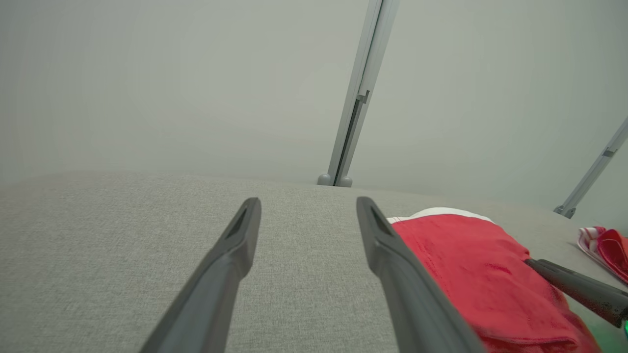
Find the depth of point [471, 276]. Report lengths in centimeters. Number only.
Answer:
21.0
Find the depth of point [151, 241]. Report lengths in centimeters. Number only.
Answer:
23.7
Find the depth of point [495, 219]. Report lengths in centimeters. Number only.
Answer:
42.3
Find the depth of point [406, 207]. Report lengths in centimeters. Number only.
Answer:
40.4
